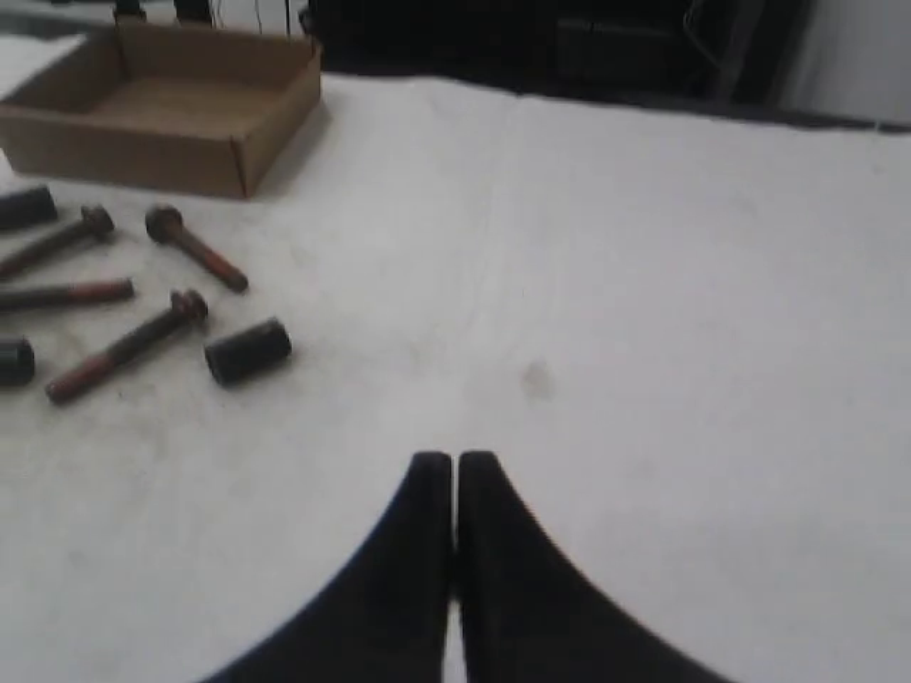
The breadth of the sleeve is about 0.023 m.
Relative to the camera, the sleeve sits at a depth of 0.327 m.
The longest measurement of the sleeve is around 0.039 m.
